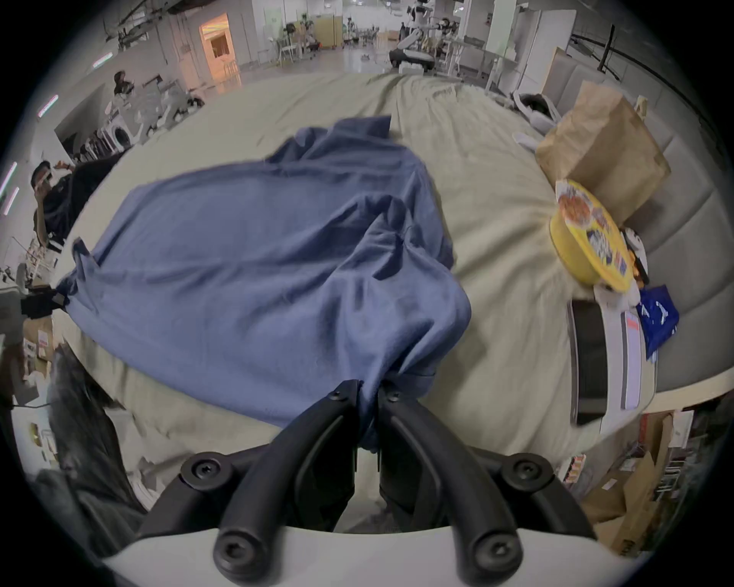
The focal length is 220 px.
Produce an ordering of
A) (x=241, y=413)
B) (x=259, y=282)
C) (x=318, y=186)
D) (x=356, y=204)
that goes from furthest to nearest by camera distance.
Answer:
(x=318, y=186)
(x=356, y=204)
(x=259, y=282)
(x=241, y=413)

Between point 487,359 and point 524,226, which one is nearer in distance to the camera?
point 487,359

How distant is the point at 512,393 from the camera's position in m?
0.164

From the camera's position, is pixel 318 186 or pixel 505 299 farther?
pixel 318 186

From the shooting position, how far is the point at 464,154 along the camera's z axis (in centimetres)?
29.2

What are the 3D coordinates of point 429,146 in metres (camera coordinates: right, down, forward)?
(0.103, -0.242, 0.294)

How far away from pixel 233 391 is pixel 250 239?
0.519 ft

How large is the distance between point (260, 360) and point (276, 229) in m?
0.139

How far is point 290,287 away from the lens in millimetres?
191

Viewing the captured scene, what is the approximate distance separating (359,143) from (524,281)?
0.291 m

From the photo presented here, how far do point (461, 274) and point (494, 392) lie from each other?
0.391 ft

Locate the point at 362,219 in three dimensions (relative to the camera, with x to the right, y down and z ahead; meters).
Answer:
(-0.004, -0.078, 0.218)

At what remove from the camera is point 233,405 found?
6.01 inches

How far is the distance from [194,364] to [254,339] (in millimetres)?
76

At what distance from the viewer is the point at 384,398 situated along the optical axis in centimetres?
8.6

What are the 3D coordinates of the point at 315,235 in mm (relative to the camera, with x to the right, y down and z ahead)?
(-51, -59, 208)

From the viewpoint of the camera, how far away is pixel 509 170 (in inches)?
11.24

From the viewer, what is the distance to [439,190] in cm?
25.2

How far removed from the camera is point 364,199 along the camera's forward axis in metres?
0.217

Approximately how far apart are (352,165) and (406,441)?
0.989 ft

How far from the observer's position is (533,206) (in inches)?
10.02

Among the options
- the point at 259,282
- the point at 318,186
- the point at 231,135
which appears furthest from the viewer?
the point at 231,135

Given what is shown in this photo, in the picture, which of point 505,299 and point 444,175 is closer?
point 505,299
